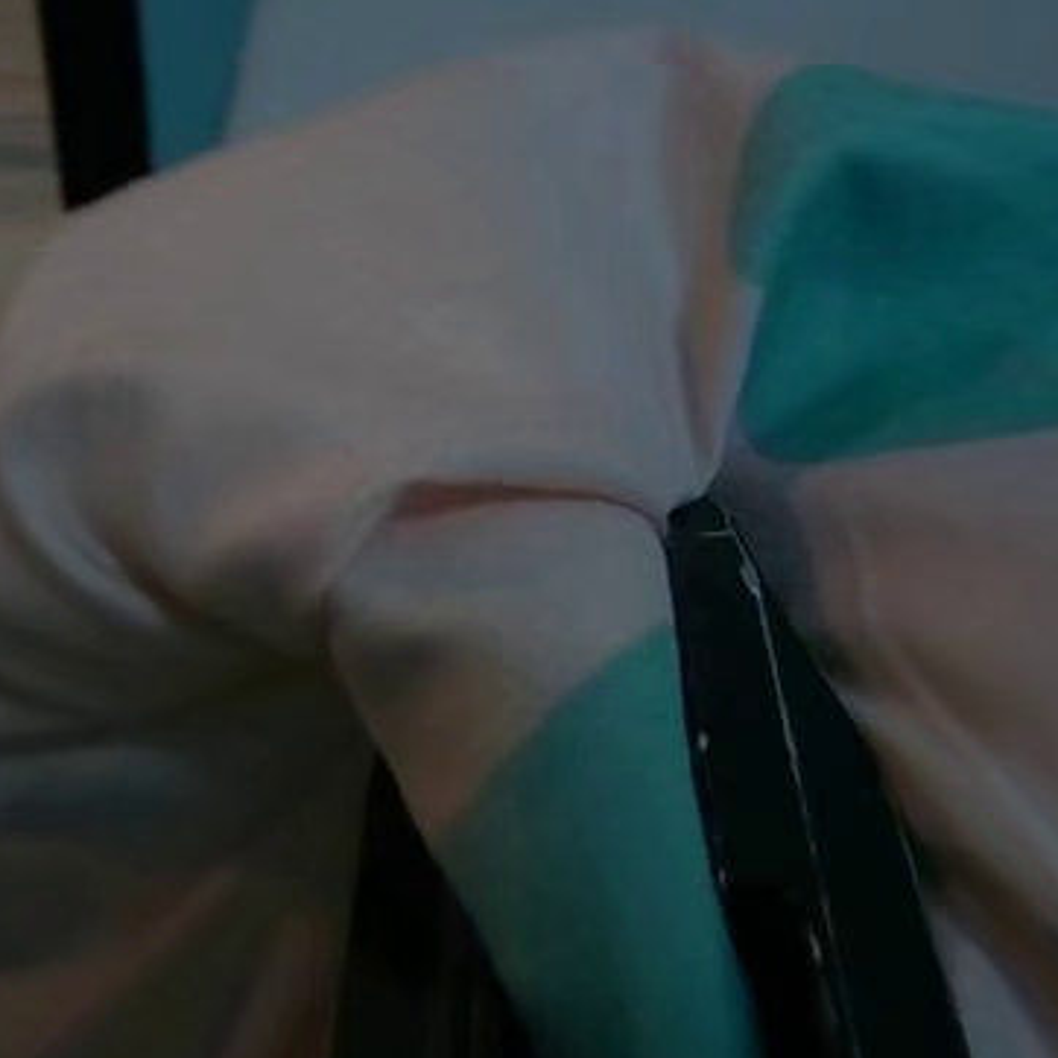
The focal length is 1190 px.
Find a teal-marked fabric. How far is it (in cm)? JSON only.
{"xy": [974, 267], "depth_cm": 9.8}
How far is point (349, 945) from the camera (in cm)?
6.7
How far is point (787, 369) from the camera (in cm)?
9.9
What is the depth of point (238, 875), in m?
0.105
